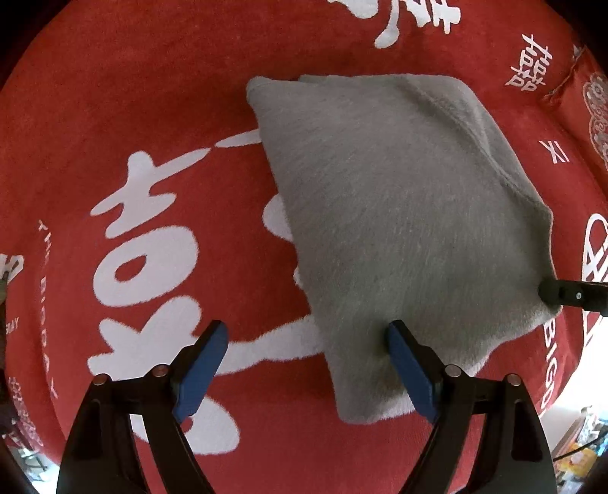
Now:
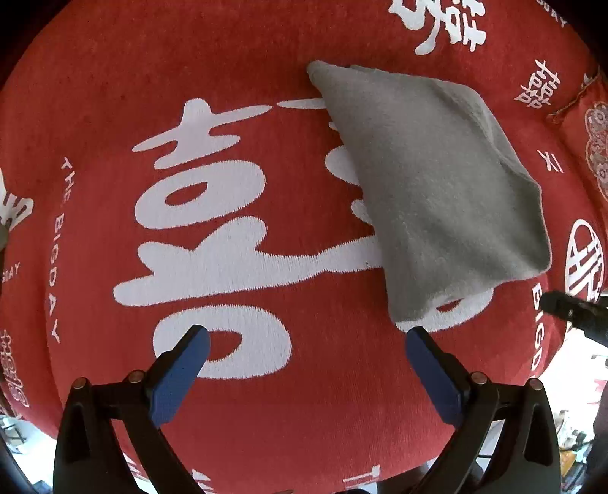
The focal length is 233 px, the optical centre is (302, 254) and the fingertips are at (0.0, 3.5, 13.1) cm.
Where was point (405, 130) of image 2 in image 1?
[350, 166]
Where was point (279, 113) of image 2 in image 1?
[215, 157]
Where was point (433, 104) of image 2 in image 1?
[403, 112]
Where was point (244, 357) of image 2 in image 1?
[196, 438]
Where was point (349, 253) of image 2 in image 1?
[291, 336]
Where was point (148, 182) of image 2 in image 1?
[102, 252]
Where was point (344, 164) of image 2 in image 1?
[283, 217]
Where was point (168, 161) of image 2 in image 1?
[116, 228]
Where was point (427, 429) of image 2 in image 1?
out of view
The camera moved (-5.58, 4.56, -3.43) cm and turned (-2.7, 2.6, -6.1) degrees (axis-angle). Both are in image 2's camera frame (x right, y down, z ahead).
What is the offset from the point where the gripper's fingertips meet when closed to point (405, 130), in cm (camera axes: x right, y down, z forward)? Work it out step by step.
Match in image 1: (350, 166)
Lens distortion: too large to triangulate
Depth ≈ 16.7 cm
Right of the camera ≈ 8.9 cm
Down from the camera ≈ -10.7 cm
Offset = (right, down, depth) - fingertips = (8.9, -10.7, 16.7) - (0.0, 3.5, 13.1) = (8.9, -14.2, 3.6) cm
If I closed now, would that point be between the fingertips? no
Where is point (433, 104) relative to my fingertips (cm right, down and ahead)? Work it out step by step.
Match in image 1: (403, 112)
Lens distortion: too large to triangulate
Depth ≈ 18.6 cm
Right of the camera ≈ 14.4 cm
Down from the camera ≈ -16.4 cm
Offset = (right, down, depth) - fingertips = (14.4, -16.4, 18.6) - (0.0, 3.5, 13.1) = (14.4, -19.9, 5.5) cm
If I closed now, would that point be between the fingertips? no
